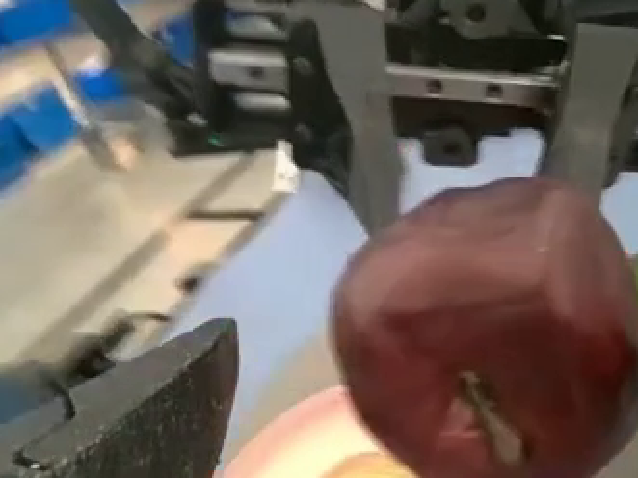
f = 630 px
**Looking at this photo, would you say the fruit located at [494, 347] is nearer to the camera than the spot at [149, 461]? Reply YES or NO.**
NO

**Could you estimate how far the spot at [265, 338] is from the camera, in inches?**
Somewhere near 20.3 in.

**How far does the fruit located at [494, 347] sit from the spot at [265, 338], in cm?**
About 42.8 cm apart.

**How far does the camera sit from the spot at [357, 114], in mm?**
Its depth is about 178 mm.

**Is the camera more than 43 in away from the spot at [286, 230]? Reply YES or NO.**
NO

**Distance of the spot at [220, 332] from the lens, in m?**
0.101 m from the camera.

